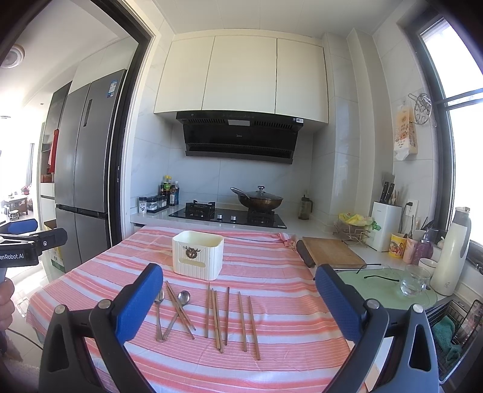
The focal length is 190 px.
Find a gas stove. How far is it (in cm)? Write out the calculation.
Position in the image: (195, 210)
Opposite edges: (184, 208), (281, 220)
Apparent size = sqrt((281 - 184)^2 + (220 - 208)^2) = 98 px
True size: about 69.1 cm
Distance = focal length * true size / apparent size = 190 * 69.1 / 98 = 134.0 cm
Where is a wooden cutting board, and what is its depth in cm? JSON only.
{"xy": [332, 251], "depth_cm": 69.6}
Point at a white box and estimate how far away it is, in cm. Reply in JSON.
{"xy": [196, 251], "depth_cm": 56.3}
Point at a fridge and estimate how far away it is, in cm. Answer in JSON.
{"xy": [81, 197], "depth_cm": 102.0}
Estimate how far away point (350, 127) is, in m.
0.96
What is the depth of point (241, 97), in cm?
108.7
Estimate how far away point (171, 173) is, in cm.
158.1
